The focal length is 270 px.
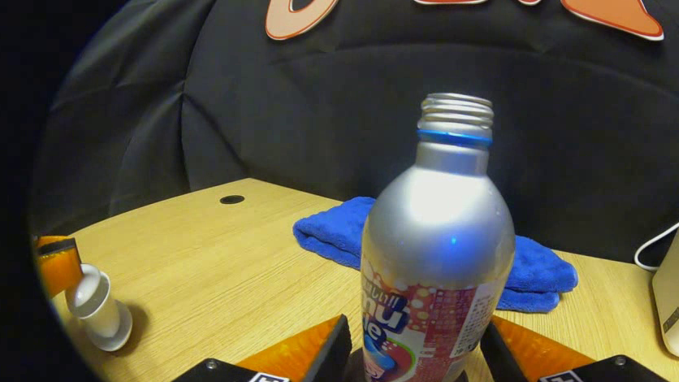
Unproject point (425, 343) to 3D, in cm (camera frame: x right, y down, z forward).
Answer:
(2.9, 6.7, 8.1)

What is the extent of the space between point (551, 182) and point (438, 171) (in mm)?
298

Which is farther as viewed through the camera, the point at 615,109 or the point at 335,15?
the point at 335,15

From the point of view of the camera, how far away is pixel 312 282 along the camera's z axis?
276 millimetres

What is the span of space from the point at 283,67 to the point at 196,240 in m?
0.400

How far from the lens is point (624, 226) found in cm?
19.9

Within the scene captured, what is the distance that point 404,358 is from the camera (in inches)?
3.45

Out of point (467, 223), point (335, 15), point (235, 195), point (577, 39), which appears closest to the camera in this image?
point (467, 223)

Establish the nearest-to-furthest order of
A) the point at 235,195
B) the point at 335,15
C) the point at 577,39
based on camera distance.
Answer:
1. the point at 577,39
2. the point at 335,15
3. the point at 235,195

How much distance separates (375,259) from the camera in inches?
3.39

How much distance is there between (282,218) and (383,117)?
0.252m

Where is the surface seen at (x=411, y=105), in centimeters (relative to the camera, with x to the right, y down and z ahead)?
(9.8, -14.4, 35.4)

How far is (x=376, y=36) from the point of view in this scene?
13.35 inches

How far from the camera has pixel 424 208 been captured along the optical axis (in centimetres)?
7.9

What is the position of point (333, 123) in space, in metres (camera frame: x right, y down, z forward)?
(-0.015, -0.133, 0.450)

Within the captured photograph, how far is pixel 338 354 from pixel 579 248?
0.389m

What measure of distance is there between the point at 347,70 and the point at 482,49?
0.215 meters

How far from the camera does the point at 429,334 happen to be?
0.079 meters

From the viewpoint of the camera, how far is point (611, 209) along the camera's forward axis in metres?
0.210

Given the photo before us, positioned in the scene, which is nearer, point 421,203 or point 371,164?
point 421,203

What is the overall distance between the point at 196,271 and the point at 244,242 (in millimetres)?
95

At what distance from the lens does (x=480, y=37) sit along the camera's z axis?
9.69 inches

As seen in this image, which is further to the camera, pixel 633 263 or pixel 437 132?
pixel 633 263
